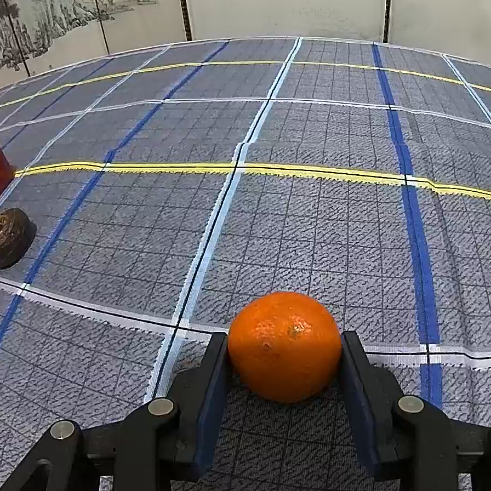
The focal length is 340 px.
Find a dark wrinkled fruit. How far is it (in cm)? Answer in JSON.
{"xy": [8, 235], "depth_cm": 15.3}
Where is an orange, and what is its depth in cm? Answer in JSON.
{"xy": [285, 342], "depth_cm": 9.9}
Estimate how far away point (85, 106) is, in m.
0.308
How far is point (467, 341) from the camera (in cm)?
12.3
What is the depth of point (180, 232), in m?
0.171
